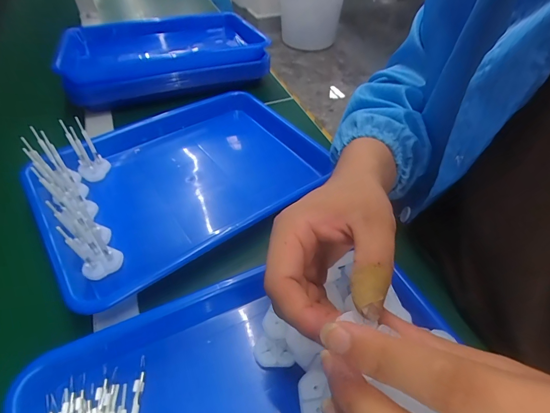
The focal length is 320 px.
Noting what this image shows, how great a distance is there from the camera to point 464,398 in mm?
109

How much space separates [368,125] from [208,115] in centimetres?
28.8

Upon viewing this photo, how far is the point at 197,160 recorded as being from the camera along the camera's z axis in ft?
1.454

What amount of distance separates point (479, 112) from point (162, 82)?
44.6 centimetres

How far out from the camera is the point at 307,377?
247 millimetres

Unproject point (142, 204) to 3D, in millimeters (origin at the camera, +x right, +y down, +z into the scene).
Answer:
(-162, -2, 391)

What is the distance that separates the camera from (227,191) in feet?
1.339

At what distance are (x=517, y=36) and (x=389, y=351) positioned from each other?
0.695 ft

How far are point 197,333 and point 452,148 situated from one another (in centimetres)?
26.7

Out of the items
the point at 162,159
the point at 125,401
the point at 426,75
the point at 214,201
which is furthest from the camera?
the point at 162,159

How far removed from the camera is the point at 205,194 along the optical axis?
40.2cm

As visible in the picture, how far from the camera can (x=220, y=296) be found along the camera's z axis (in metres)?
0.294

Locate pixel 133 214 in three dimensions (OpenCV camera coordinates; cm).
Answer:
(-16.7, 0.9, 37.7)

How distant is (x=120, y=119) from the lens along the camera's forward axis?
0.544 metres

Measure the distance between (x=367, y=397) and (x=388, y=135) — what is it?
0.232 meters

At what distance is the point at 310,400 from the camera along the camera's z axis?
0.792ft

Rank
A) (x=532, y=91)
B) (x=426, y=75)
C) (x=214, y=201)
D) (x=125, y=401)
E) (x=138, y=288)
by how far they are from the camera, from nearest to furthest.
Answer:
(x=532, y=91)
(x=125, y=401)
(x=138, y=288)
(x=426, y=75)
(x=214, y=201)

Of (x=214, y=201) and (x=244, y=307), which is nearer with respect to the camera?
(x=244, y=307)

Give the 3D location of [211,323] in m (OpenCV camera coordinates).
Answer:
(-0.059, 0.107, 0.295)

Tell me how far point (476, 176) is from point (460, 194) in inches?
0.98

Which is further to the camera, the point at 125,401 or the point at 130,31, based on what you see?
the point at 130,31

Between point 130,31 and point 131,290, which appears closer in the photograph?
point 131,290

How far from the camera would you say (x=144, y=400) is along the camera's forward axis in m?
0.250
